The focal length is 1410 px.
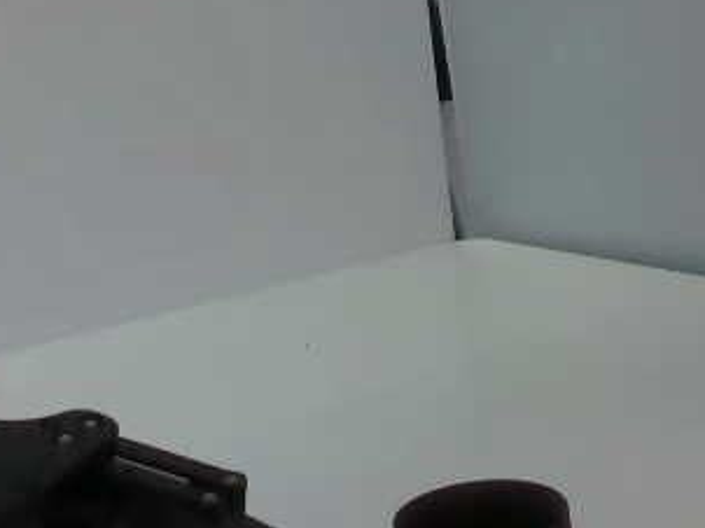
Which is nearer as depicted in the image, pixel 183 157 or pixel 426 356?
pixel 426 356

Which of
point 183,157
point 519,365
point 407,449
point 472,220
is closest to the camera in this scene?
point 407,449

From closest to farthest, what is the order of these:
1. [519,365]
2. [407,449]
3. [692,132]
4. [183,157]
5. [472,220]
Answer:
[407,449] → [519,365] → [692,132] → [183,157] → [472,220]

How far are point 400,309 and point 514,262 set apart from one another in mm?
115

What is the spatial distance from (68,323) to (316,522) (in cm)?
40.5

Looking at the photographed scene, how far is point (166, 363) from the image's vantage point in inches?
31.04

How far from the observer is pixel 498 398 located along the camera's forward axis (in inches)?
25.33

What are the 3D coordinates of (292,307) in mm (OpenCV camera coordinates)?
(-37, 27, 879)

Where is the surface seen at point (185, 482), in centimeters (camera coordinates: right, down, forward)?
(-4.2, 5.4, 35.1)

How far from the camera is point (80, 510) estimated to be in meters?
0.344

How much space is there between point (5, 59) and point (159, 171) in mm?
123

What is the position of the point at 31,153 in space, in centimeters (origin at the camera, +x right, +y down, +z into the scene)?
(-19.8, -6.8, 86.3)

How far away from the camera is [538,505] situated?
447 mm

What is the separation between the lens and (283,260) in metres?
0.958

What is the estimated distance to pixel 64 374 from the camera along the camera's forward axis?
791mm

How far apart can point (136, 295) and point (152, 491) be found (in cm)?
56.8

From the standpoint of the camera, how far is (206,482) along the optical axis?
0.351 metres

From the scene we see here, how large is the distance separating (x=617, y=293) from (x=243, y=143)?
0.895 feet

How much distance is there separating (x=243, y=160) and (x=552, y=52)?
21.1 cm

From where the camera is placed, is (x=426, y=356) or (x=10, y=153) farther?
(x=10, y=153)

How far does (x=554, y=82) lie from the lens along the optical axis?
0.892 meters

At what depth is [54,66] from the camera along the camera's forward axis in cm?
86.0
